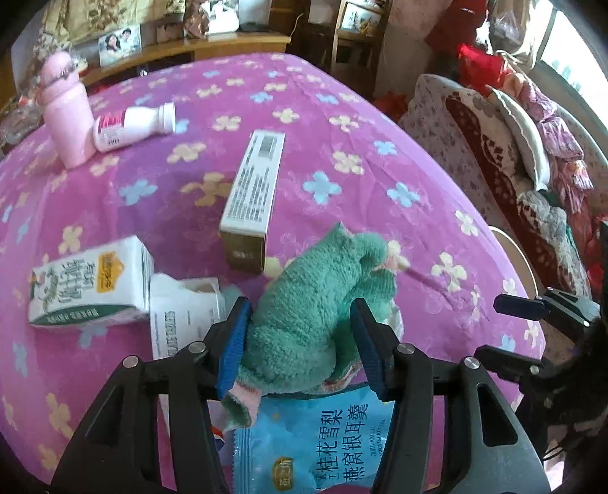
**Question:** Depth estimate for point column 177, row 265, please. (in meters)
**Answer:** 0.157 m.

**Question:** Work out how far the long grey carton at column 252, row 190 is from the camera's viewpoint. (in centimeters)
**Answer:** 13.9 cm.

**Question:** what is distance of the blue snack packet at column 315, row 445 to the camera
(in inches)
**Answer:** 3.8 in.

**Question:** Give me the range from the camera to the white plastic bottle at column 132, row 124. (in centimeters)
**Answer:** 19.1 cm.

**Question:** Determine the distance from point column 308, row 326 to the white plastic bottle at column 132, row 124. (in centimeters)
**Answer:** 28.3 cm.

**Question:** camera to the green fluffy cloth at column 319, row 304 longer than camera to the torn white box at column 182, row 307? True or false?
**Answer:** False.

